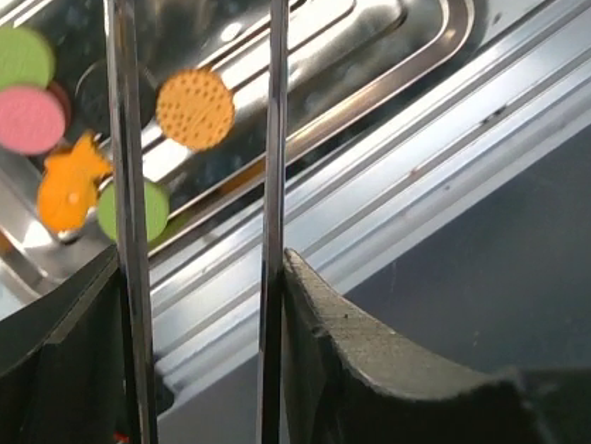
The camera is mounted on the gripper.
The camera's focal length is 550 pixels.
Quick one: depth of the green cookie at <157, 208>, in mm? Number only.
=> 348
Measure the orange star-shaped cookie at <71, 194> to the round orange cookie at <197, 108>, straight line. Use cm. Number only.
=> 9.3
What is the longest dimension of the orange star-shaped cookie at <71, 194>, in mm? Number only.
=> 64
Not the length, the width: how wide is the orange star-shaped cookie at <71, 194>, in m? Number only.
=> 0.034
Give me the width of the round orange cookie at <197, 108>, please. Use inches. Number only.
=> 1.8
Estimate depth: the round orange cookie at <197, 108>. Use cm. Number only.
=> 32.8
